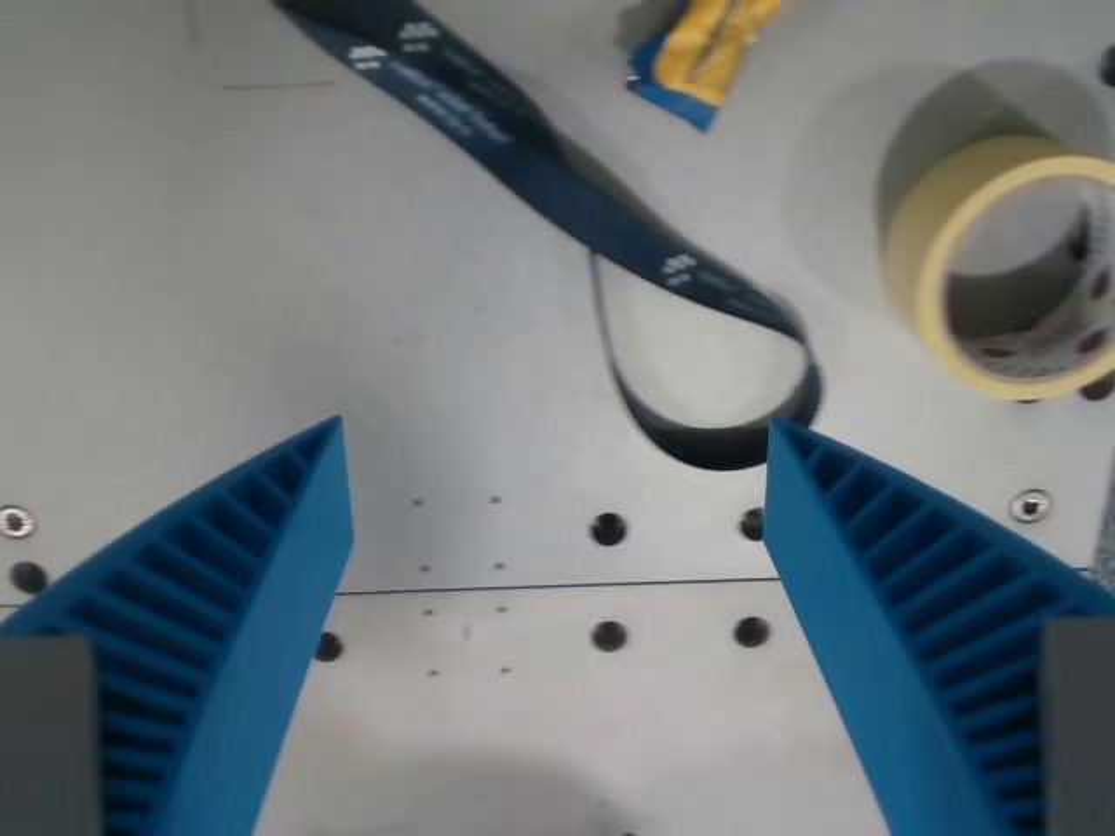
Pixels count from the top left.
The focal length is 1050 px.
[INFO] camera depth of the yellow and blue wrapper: 390 mm
